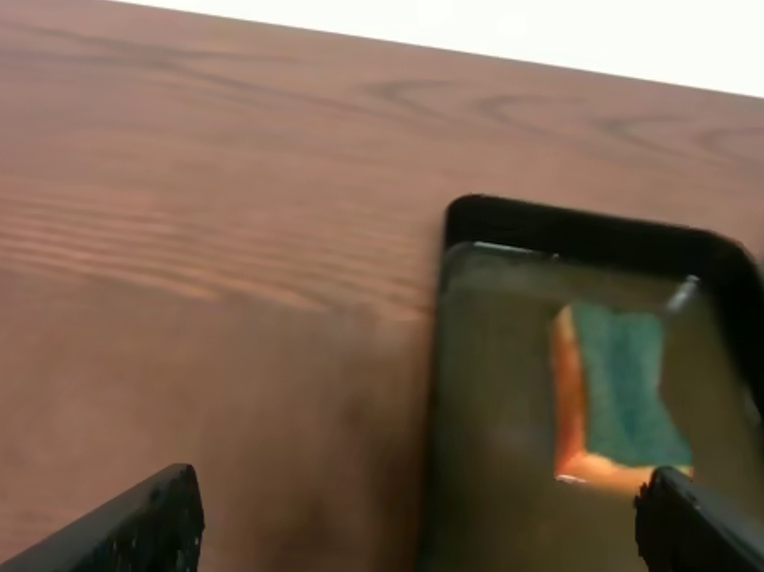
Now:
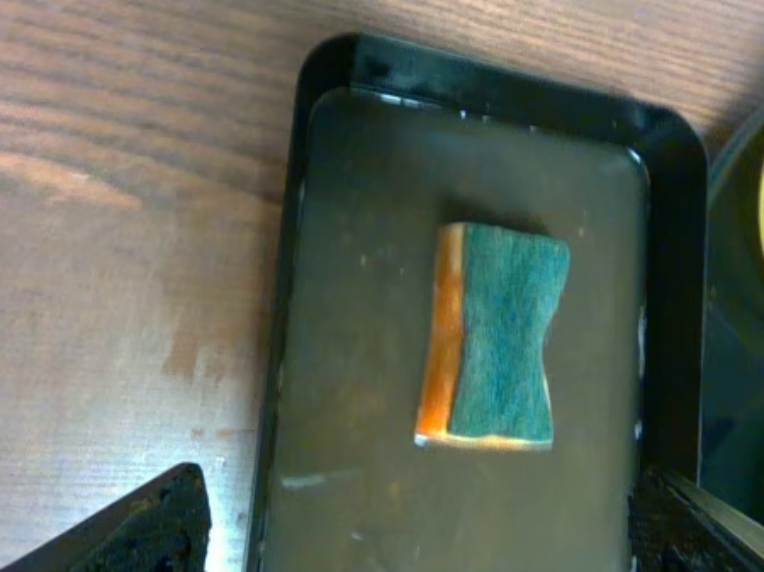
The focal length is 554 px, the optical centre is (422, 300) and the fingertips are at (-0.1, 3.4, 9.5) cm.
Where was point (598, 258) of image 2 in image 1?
[694, 357]
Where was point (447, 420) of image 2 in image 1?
[583, 440]
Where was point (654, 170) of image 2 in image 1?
[715, 285]
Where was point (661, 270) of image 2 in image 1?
[749, 350]
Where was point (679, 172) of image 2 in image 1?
[737, 273]
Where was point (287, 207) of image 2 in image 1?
[436, 307]
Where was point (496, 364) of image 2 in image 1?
[619, 397]
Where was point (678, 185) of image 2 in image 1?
[739, 284]
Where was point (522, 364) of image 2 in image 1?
[641, 398]
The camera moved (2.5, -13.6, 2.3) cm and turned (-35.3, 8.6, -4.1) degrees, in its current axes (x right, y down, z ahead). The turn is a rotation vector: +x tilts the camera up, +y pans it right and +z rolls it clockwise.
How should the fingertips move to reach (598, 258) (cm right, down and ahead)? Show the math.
In image 1: (694, 357)
Lens distortion: small
Corrected for the turn = (694, 357) rotated by (35.3, -8.6, 4.1) degrees = (630, 15)
Disparity in y = 15 - 258 = -243 px
Pixels from centre = 15 - 300 = -285 px
Depth = (focal length × move down - pixels from centre × move ahead) / disparity = (554 × (-13.6) - (-285) × 2.3) / (-243) = (-7534.4 - (-655.5)) / (-243) = -6878.9 / (-243) = 28.3 cm
Right of the camera = (x - centre x) × depth / focal length = (598 - 422) × 28.3 / 554 = 9.0 cm
Down from the camera = (y - centre y) × depth / focal length = (258 - 300) × 28.3 / 554 = -2.1 cm
Offset = (right, down, depth) - fingertips = (9.0, -2.1, 28.3) - (-0.1, 3.4, 9.5) = (9.1, -5.5, 18.8) cm
Would the fingertips close on that exact spot? no
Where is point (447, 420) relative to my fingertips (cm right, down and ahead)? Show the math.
In image 1: (583, 440)
Lens distortion: small
Corrected for the turn = (583, 440) rotated by (35.3, -8.6, 4.1) degrees = (500, 95)
Disparity in y = 95 - 420 = -325 px
Pixels from centre = 95 - 300 = -205 px
Depth = (focal length × move down - pixels from centre × move ahead) / disparity = (554 × (-13.6) - (-205) × 2.3) / (-325) = (-7534.4 - (-471.5)) / (-325) = -7062.9 / (-325) = 21.7 cm
Right of the camera = (x - centre x) × depth / focal length = (447 - 422) × 21.7 / 554 = 1.0 cm
Down from the camera = (y - centre y) × depth / focal length = (420 - 300) × 21.7 / 554 = 4.7 cm
Offset = (right, down, depth) - fingertips = (1.0, 4.7, 21.7) - (-0.1, 3.4, 9.5) = (1.1, 1.3, 12.2) cm
Would the fingertips close on that exact spot? no
